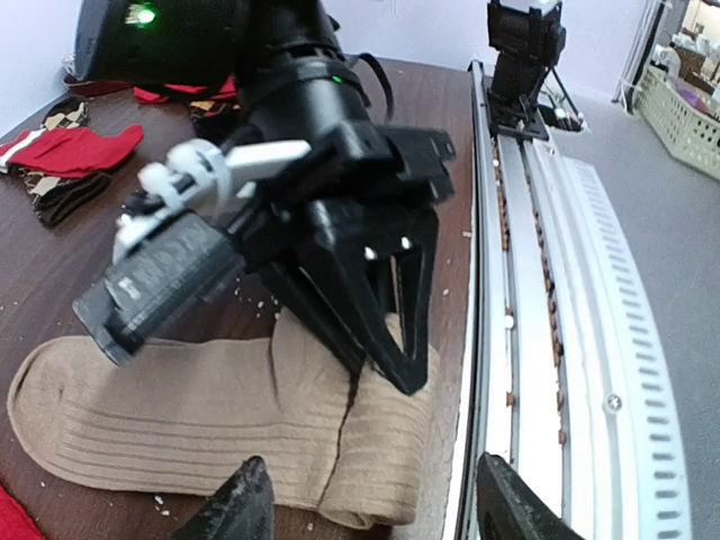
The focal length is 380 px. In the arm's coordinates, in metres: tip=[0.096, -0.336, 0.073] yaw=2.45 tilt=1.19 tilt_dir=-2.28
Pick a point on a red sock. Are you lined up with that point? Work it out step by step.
Red sock: pixel (75, 152)
Where the gripper would land, going straight down: (368, 501)
Error right in the image ≈ -0.309 m
Error up in the image ≈ 0.268 m
Image right, in the arm's axes = (cos(yaw), sin(yaw)) = (cos(2.45), sin(2.45)) = (-0.770, 0.638)
Image up, in the arm's axes = (-sin(yaw), cos(yaw)) = (-0.638, -0.770)
Move = error right * image right + error up * image up = -0.309 * (-0.770, 0.638) + 0.268 * (-0.638, -0.770) = (0.067, -0.404) m
New position = tip + move = (0.096, -0.336) + (0.067, -0.404) = (0.163, -0.740) m
Length of the move = sqrt(0.067^2 + (-0.404)^2) = 0.410 m
Lined up (within 0.02 m)? 0.410 >= 0.02, so no
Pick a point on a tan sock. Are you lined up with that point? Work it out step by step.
Tan sock: pixel (169, 424)
Where the gripper would land, going straight down: (368, 501)
Error right in the image ≈ -0.097 m
Error up in the image ≈ 0.029 m
Image right, in the arm's axes = (cos(yaw), sin(yaw)) = (cos(2.45), sin(2.45)) = (-0.770, 0.638)
Image up, in the arm's axes = (-sin(yaw), cos(yaw)) = (-0.638, -0.770)
Move = error right * image right + error up * image up = -0.097 * (-0.770, 0.638) + 0.029 * (-0.638, -0.770) = (0.056, -0.084) m
New position = tip + move = (0.096, -0.336) + (0.056, -0.084) = (0.152, -0.420) m
Length of the move = sqrt(0.056^2 + (-0.084)^2) = 0.101 m
Lined up (within 0.02 m)? 0.101 >= 0.02, so no
